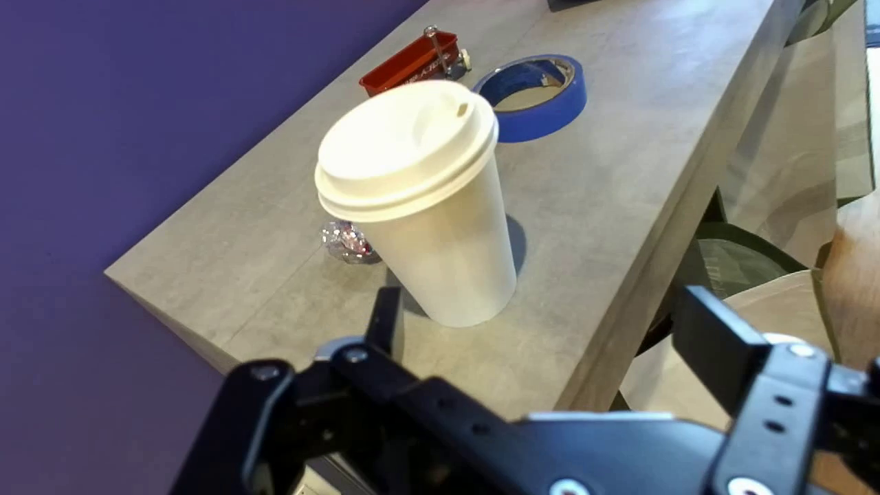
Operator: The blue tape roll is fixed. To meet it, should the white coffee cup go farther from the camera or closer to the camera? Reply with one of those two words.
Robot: Farther.
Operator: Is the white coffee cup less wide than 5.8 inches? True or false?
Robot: True.
